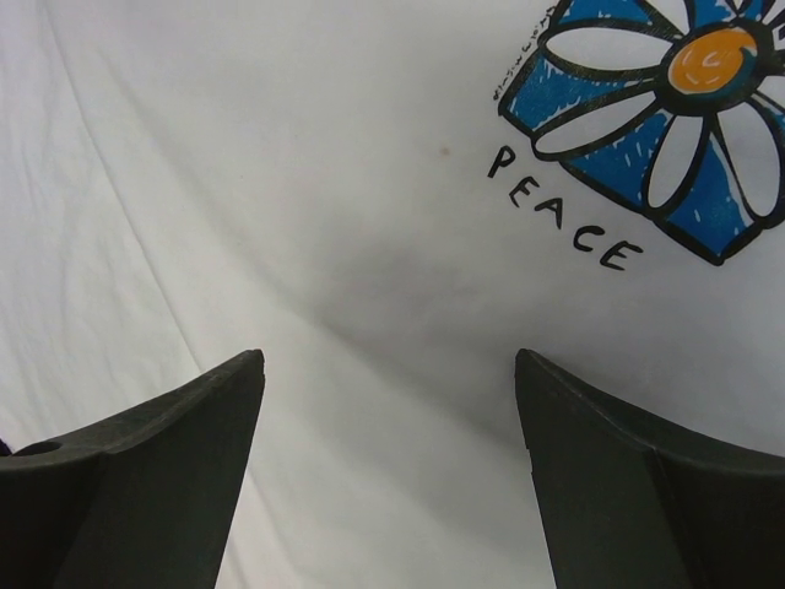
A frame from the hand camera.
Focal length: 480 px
<question>With respect to the TCP, which is closer, the white T-shirt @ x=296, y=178 or the printed daisy square?
A: the printed daisy square
B: the white T-shirt</question>
<answer>B</answer>
